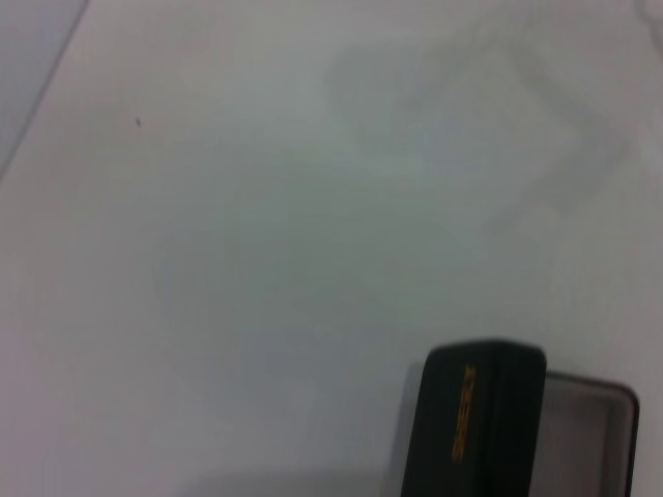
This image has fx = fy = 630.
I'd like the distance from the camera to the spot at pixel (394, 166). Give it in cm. 42.4 centimetres
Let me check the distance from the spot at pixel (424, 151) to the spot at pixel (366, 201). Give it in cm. 5.2 centimetres
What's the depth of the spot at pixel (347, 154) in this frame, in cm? 42.8 centimetres
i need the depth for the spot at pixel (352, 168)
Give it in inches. 16.8 inches
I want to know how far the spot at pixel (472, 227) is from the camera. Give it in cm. 41.4 centimetres
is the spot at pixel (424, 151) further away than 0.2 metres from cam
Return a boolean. true
